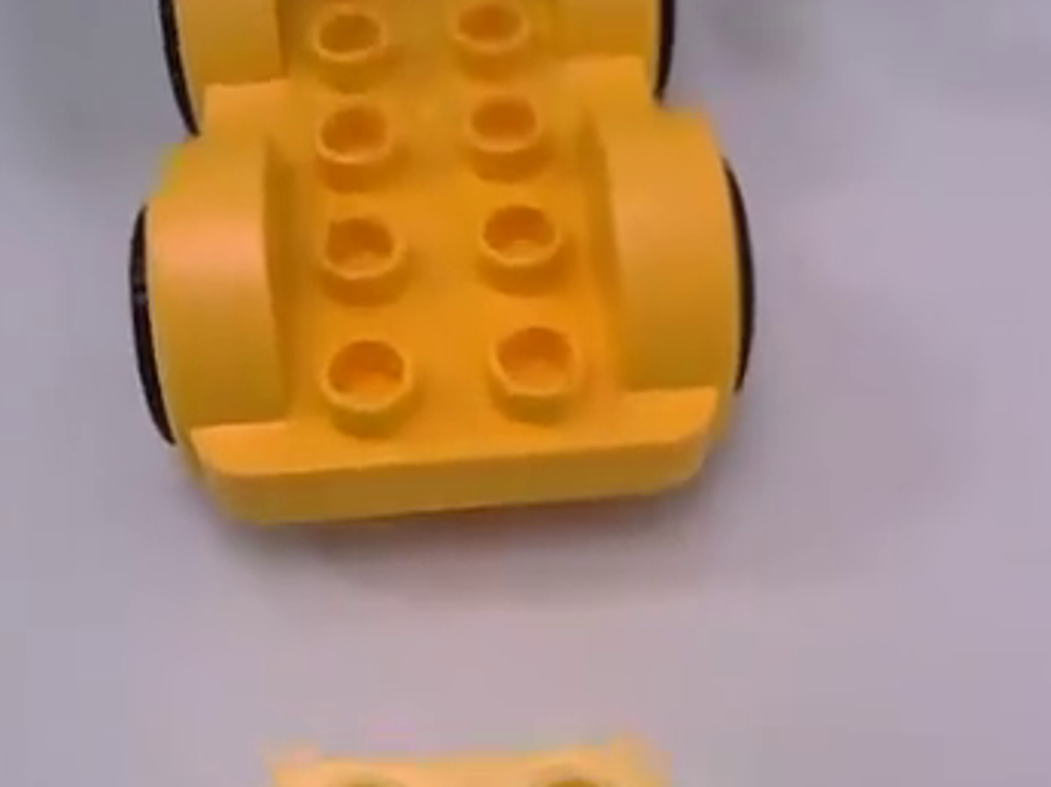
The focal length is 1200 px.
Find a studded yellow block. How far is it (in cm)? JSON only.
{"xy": [441, 265], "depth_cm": 12.3}
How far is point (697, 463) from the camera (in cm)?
11.8
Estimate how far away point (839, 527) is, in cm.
13.0
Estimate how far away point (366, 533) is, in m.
0.132
